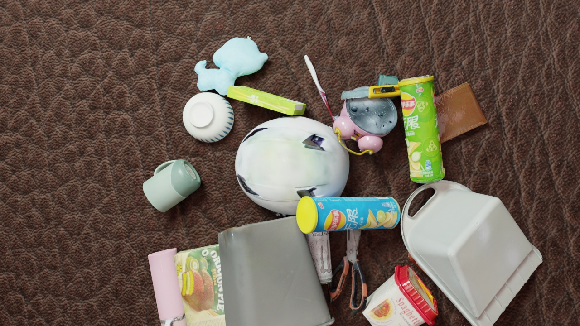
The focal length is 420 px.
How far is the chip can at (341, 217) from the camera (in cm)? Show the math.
Edge pixels: (296, 215), (399, 215)
Real size across the view: about 21.0 cm
Size in pixels = 399 - 296 = 103 px
Depth = focal length * real size / size in pixels = 420 * 21.0 / 103 = 85.6 cm
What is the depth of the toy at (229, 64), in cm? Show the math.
Edge pixels: (198, 88), (256, 44)
Real size across the view: about 16.7 cm
Size in pixels = sqrt((256 - 198)^2 + (88 - 44)^2) = 73 px
Depth = focal length * real size / size in pixels = 420 * 16.7 / 73 = 96.1 cm
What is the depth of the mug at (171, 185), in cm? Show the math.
Edge pixels: (147, 199), (194, 167)
Real size across the view: about 13.0 cm
Size in pixels = sqrt((194 - 147)^2 + (199 - 167)^2) = 57 px
Depth = focal length * real size / size in pixels = 420 * 13.0 / 57 = 95.8 cm
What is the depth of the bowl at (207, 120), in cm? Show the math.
Edge pixels: (182, 117), (234, 117)
Real size across the view: about 11.8 cm
Size in pixels = 234 - 182 = 52 px
Depth = focal length * real size / size in pixels = 420 * 11.8 / 52 = 95.3 cm
